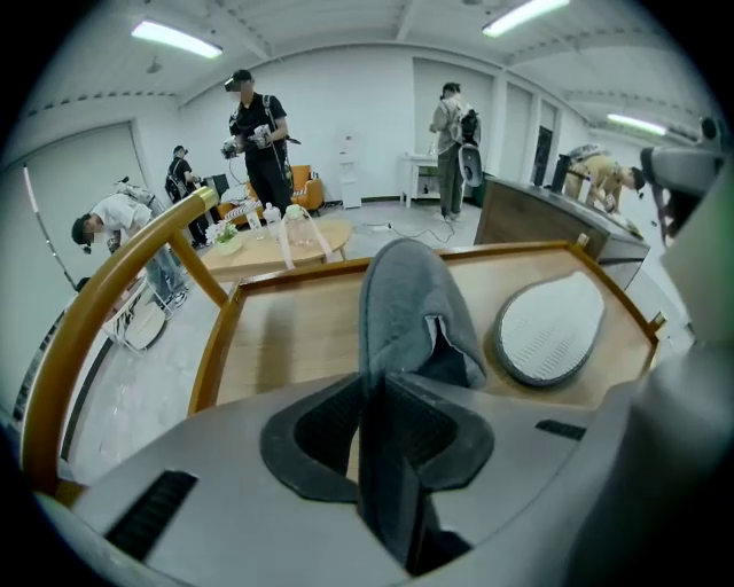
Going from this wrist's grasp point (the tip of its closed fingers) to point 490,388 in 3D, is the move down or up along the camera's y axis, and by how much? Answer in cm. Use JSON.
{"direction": "down", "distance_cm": 3.2}

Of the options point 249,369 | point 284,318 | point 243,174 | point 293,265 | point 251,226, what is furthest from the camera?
point 243,174

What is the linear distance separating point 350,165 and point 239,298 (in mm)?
2762

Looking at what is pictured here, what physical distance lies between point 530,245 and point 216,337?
485 millimetres

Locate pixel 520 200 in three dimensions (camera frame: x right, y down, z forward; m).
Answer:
(0.456, -0.282, 0.401)

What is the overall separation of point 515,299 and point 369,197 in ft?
10.301

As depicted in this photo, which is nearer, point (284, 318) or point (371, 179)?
point (284, 318)

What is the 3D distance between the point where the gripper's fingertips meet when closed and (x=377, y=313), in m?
0.039

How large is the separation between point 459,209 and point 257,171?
7.428ft

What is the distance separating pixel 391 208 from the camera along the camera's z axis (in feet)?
8.419

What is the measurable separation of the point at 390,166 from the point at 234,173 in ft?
9.057

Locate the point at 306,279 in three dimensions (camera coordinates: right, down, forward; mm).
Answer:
(-85, -16, 218)

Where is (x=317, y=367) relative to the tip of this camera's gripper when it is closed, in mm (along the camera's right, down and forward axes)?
(-57, 16, 36)

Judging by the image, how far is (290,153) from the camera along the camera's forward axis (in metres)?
2.197

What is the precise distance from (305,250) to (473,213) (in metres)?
2.645

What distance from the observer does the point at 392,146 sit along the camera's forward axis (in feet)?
7.403

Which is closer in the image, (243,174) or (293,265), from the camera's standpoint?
(293,265)

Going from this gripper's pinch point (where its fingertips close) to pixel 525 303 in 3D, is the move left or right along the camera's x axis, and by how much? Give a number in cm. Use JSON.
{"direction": "right", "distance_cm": 16.2}

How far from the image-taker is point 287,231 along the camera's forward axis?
0.736 m

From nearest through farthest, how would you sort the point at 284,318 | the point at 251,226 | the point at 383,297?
the point at 383,297
the point at 284,318
the point at 251,226

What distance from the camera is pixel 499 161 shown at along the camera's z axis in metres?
2.333

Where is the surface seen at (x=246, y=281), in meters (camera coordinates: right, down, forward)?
(-0.173, -0.014, 0.209)

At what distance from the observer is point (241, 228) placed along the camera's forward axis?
2431mm

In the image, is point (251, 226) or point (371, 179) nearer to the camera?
point (251, 226)

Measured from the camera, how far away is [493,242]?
0.575m

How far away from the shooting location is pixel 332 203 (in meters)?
2.853

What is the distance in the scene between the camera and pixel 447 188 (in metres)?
1.825
